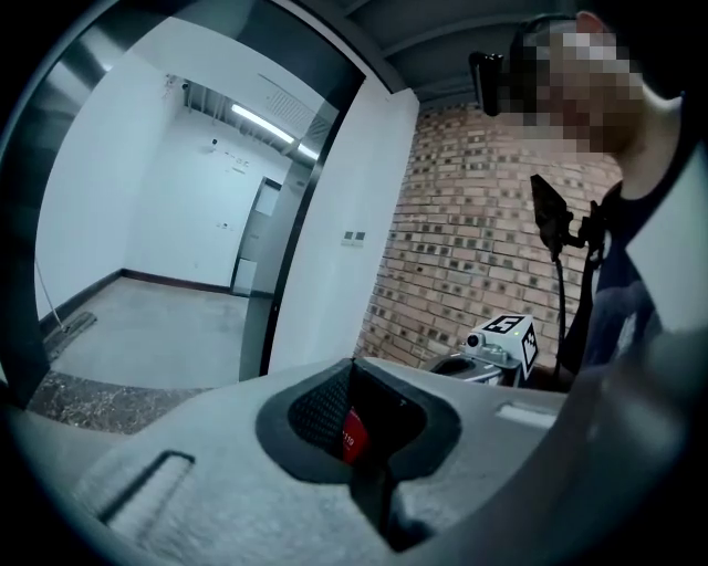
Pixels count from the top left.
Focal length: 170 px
does pixel (250, 230) exceed 480cm in distance from the camera

No

Camera-wise, pixel (374, 314) or pixel (278, 146), which is closer?

pixel (374, 314)

How far does the camera sit from pixel (387, 339) (cm)? Round it.

93

i need the depth for pixel (342, 188)
Report lengths in cm. Round it.

91

I need to know: is pixel (426, 241) over 40cm from the camera?

Yes

Determine whether pixel (260, 220) is positioned at a distance of less than 200cm from the camera.

No

